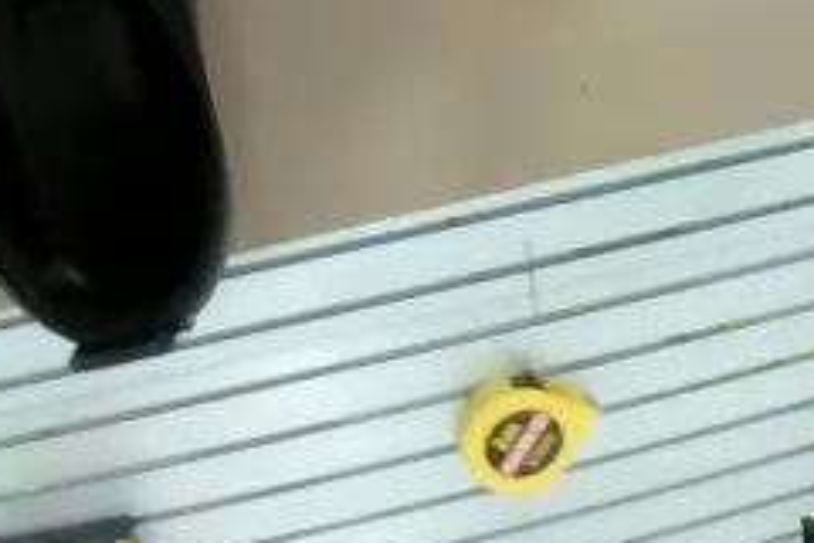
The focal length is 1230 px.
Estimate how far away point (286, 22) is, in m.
0.362
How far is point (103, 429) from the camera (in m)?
0.566
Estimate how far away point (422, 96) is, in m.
0.380
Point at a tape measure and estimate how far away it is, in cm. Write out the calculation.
Position in the image: (524, 432)
Edges: (460, 424), (584, 445)
Size in the image = sqrt((584 - 460)^2 + (445 - 424)^2) = 126 px
Actual size: about 6.3 cm
Distance from the camera = focal length * actual size / size in the image = 1230 * 6.3 / 126 = 61.5 cm
